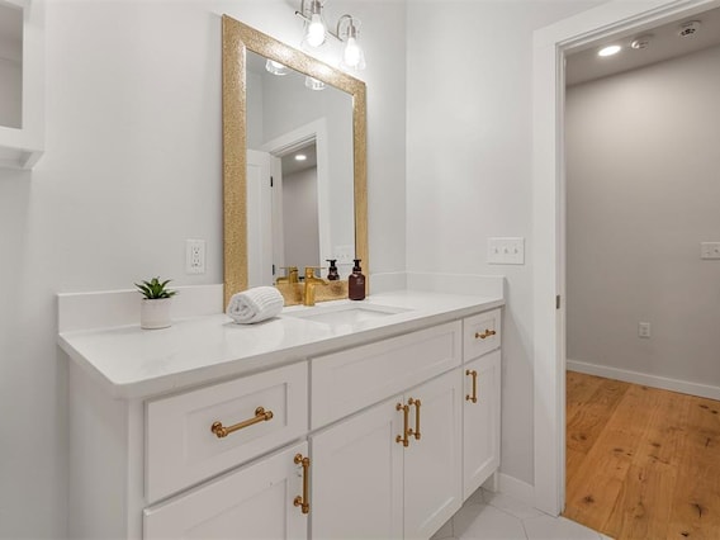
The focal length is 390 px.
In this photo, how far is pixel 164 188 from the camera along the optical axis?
1238mm

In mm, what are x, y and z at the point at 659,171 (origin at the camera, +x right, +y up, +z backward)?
(2275, 748, -3102)

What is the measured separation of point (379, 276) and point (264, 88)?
3.32ft

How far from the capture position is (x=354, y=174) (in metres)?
1.91

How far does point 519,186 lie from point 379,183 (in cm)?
66

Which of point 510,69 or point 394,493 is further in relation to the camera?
point 510,69

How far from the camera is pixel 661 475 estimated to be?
1950mm

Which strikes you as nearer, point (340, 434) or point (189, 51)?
point (340, 434)

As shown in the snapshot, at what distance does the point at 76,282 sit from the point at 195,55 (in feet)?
2.72

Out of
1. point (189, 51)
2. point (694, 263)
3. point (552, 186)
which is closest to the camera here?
point (189, 51)

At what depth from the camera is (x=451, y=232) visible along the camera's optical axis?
1990 millimetres

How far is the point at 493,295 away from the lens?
181 cm

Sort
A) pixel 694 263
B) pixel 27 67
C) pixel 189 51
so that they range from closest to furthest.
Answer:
pixel 27 67
pixel 189 51
pixel 694 263

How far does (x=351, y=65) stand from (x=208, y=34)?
624mm

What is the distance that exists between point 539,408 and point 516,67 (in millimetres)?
1484

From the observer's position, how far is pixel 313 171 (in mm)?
1721

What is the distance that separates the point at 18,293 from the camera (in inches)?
38.7

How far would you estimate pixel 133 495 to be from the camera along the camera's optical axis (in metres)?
0.68

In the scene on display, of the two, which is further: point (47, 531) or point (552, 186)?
point (552, 186)

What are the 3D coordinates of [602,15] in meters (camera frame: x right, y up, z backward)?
(0.92, 0.97, -1.54)

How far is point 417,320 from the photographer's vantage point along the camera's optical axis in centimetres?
127

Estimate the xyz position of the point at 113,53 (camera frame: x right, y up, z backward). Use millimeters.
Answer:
(-729, 638, -1131)

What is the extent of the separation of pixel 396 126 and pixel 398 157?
17 cm
